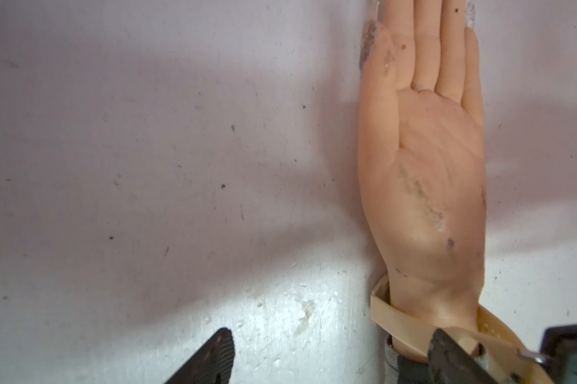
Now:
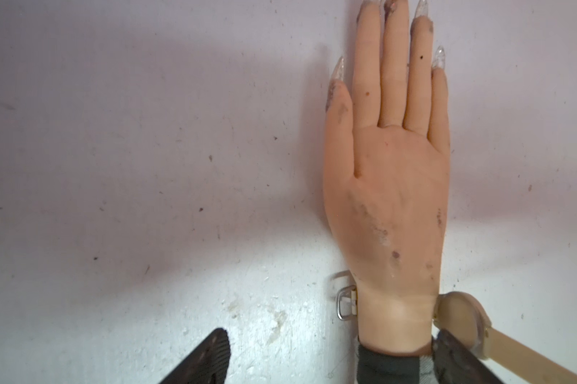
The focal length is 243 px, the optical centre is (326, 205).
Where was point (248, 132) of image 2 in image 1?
[274, 98]
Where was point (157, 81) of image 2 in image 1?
[173, 38]
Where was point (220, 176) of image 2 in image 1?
[243, 149]
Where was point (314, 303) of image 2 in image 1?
[345, 293]
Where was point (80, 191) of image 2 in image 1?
[93, 162]
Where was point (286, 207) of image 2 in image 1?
[315, 185]
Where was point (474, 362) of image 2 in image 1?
on the gripper
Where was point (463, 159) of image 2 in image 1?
[510, 136]
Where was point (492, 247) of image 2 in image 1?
[538, 236]
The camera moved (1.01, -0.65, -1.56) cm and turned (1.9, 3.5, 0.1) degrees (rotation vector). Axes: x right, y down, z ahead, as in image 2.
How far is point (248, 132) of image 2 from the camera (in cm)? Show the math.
In image 1: (274, 98)
Lens distortion: small, but non-square pixels can throw off triangulation
Estimated depth ≈ 13.0 cm
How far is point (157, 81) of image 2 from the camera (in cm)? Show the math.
In image 1: (173, 38)
Lens distortion: small, but non-square pixels can throw off triangulation
Estimated depth ≈ 11.1 cm
